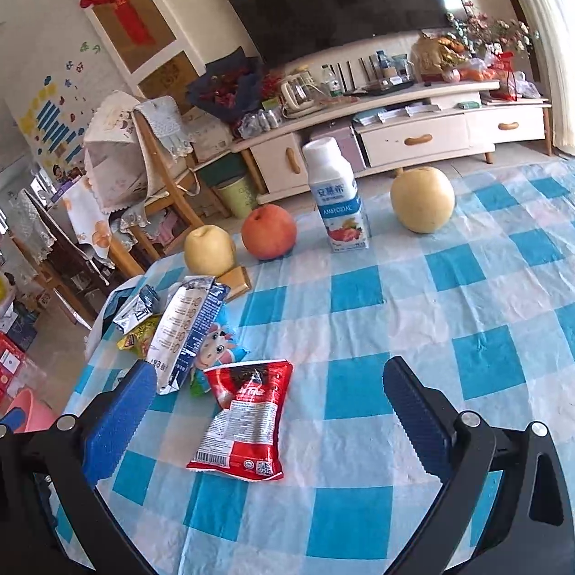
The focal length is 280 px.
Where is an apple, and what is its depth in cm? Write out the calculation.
Position in the image: (268, 228)
Opposite edges: (242, 241), (294, 223)
Apparent size = sqrt((294 - 242)**2 + (241 - 223)**2) = 55 px
Actual size ~ 7.5 cm
Depth = focal length * actual size / apparent size = 280 * 7.5 / 55 = 38.2 cm
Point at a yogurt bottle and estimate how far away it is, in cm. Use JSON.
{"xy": [332, 183], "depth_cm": 28.1}
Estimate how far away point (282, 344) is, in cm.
27.7
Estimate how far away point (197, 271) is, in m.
0.40
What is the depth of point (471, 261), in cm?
23.8
